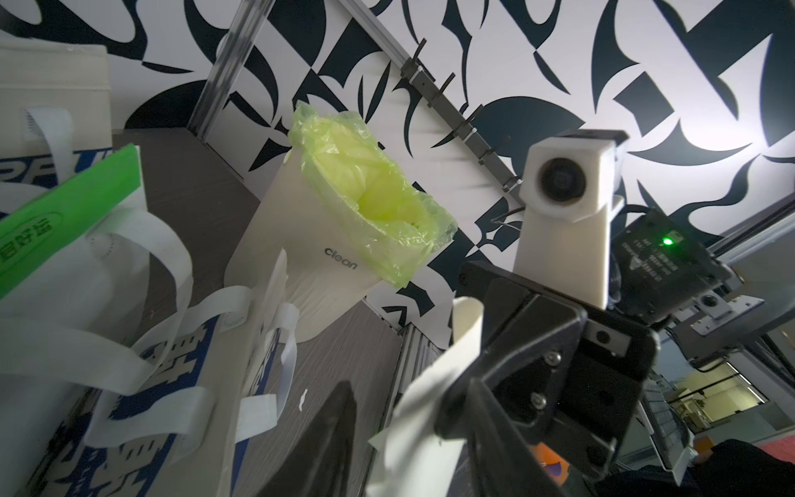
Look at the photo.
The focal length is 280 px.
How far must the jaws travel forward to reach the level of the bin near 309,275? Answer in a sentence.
The axial distance from the jaws to the bin near 309,275 is 10.5 in.
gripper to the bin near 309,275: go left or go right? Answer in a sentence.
The lateral correction needed for the bin near 309,275 is to the left.
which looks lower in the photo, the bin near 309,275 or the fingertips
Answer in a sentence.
The fingertips are lower in the photo.
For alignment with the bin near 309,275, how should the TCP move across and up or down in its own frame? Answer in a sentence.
Aligning the claw with the bin near 309,275 in the gripper's frame takes 5.3 in to the left and 5.2 in down.
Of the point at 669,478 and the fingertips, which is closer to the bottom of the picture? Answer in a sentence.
The point at 669,478 is nearer the bottom of the picture than the fingertips.
